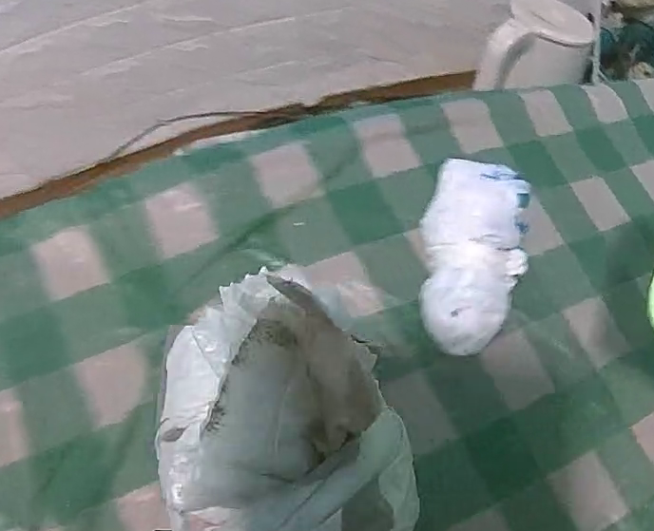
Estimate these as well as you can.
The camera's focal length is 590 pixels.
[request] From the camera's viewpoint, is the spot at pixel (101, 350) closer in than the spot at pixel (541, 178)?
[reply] Yes
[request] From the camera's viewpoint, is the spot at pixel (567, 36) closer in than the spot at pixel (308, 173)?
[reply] No
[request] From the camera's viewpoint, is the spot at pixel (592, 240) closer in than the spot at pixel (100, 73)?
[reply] Yes
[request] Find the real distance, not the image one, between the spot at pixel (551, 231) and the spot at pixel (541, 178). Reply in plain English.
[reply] It's about 38 mm.
